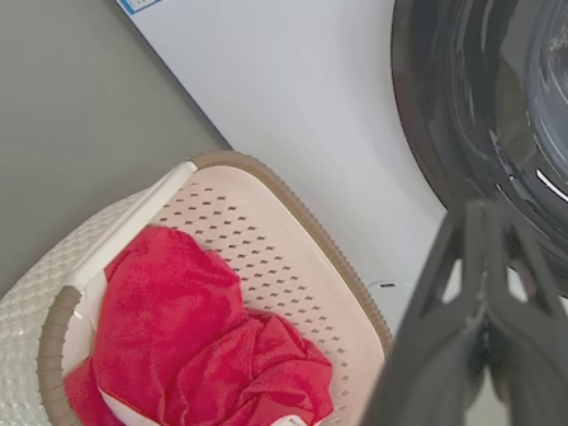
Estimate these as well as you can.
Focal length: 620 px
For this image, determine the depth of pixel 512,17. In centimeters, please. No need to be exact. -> Looking through the camera, pixel 512,17 is about 41 centimeters away.
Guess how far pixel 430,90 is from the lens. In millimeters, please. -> In this image, the depth of pixel 430,90 is roughly 467 millimeters.
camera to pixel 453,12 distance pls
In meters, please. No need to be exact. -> Pixel 453,12 has a depth from the camera of 0.42 meters.
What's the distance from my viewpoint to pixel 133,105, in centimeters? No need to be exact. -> Measured from the camera, pixel 133,105 is 62 centimeters away.
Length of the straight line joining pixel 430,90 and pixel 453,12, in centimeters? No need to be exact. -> The segment joining pixel 430,90 and pixel 453,12 has a length of 7 centimeters.
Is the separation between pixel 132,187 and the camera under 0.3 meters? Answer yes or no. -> no
